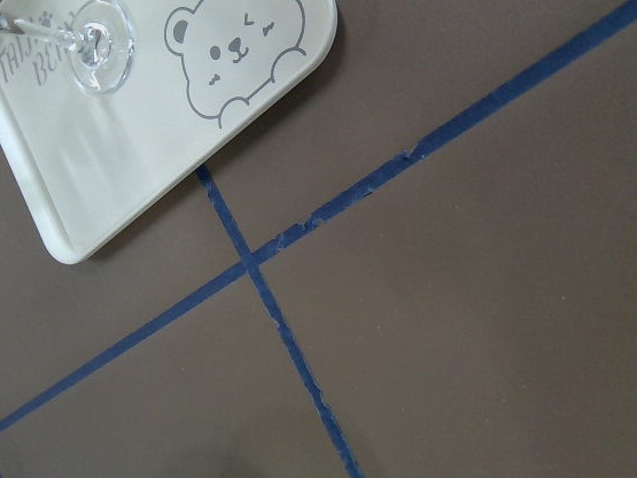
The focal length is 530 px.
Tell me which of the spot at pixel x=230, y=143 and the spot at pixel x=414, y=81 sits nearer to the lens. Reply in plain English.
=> Should be the spot at pixel x=414, y=81.
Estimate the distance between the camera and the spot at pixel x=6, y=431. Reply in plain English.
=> About 20.4 inches from the camera.
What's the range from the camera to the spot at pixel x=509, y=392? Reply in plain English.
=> That's 11.5 inches.
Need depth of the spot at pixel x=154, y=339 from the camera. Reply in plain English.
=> That's 16.2 inches.
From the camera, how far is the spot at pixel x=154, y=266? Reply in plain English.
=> Maybe 15.9 inches.
